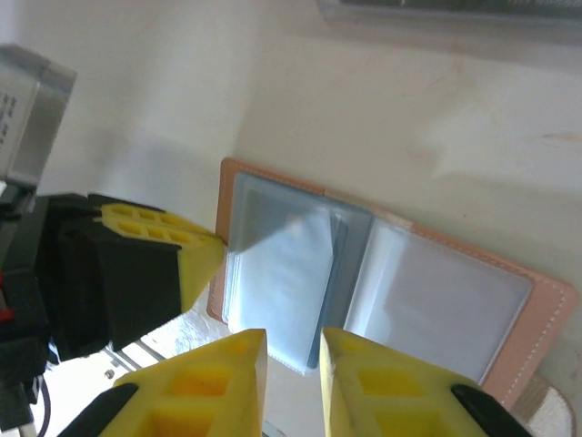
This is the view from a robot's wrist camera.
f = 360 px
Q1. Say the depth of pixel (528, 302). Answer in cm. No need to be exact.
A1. I'd say 13 cm.

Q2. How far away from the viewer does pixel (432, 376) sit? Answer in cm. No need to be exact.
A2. I'd estimate 7 cm.

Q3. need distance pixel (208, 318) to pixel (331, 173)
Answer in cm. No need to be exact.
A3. That's roughly 14 cm.

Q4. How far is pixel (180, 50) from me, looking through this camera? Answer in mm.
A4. Depth: 187 mm.

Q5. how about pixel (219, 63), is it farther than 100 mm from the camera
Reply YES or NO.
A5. YES

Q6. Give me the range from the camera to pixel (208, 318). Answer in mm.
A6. Approximately 239 mm.

